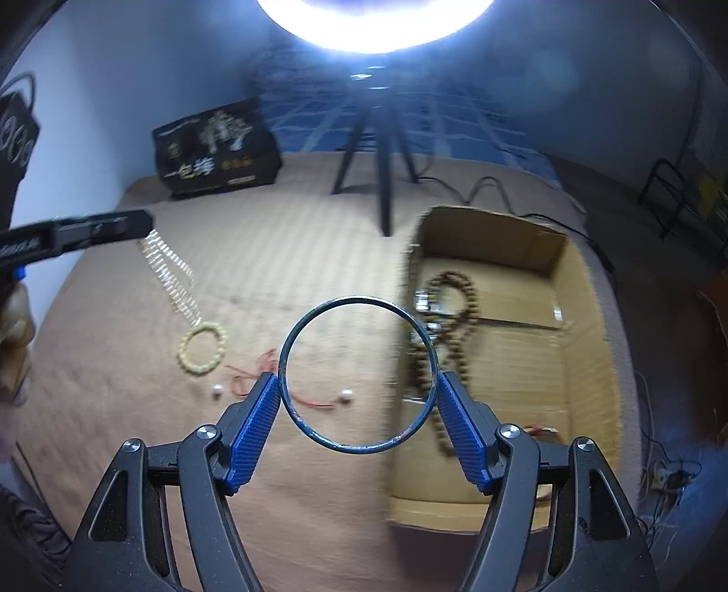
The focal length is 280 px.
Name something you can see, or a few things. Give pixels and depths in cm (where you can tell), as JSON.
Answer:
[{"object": "cardboard box", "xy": [587, 327], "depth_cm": 18.4}, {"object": "red cord", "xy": [254, 373]}, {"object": "pale bead bracelet", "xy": [203, 348]}, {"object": "brown bead necklace", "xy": [459, 309]}, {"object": "blue bangle", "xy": [359, 437]}]

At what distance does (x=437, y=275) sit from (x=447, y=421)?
0.593 feet

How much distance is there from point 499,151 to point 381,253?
17.10 inches

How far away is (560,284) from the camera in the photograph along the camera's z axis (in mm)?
236

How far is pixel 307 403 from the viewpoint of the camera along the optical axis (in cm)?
21.4

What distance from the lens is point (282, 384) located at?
0.365 feet

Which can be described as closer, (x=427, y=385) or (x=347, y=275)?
(x=427, y=385)

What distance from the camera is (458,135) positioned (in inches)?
21.34

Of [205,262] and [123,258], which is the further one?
[123,258]

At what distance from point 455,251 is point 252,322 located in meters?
0.221

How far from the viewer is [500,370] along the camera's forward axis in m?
0.213

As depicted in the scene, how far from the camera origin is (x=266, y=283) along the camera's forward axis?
0.293 meters

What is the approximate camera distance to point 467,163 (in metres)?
0.425

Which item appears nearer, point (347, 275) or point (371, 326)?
point (371, 326)

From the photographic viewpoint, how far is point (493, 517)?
4.3cm

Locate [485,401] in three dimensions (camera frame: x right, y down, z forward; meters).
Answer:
(0.102, 0.080, 0.198)

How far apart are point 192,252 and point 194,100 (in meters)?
0.701

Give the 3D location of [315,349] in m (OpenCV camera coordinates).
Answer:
(-0.037, 0.041, 0.243)
